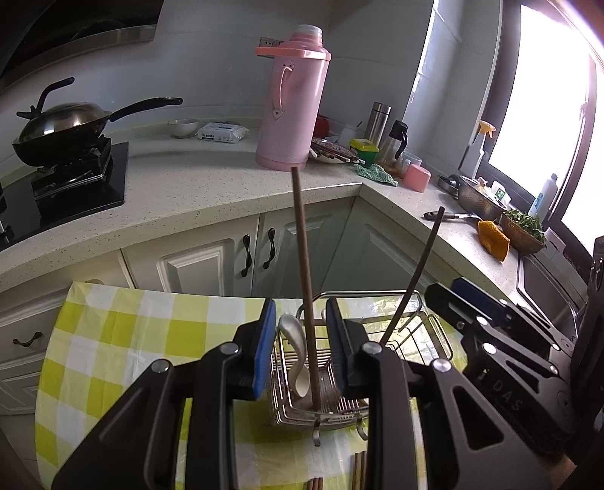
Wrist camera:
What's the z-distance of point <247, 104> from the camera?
833 millimetres.
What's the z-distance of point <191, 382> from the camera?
63 millimetres.
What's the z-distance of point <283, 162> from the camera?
531 millimetres.
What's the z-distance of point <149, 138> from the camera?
625 millimetres.
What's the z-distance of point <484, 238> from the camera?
496 millimetres.
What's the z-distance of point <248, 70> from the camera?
726 millimetres.
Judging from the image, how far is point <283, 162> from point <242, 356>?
516 millimetres.
